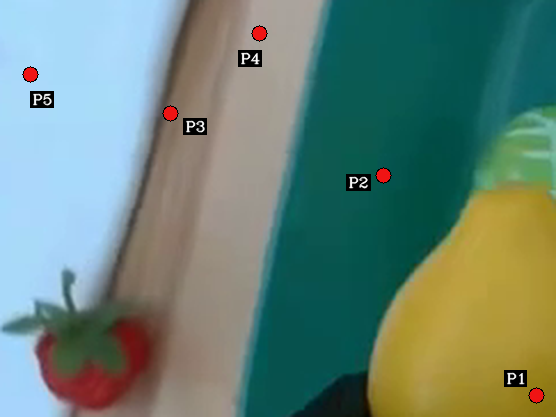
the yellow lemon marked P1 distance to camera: 0.075 m
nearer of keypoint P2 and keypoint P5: Keypoint P2
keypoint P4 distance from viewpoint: 0.251 m
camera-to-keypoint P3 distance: 0.273 m
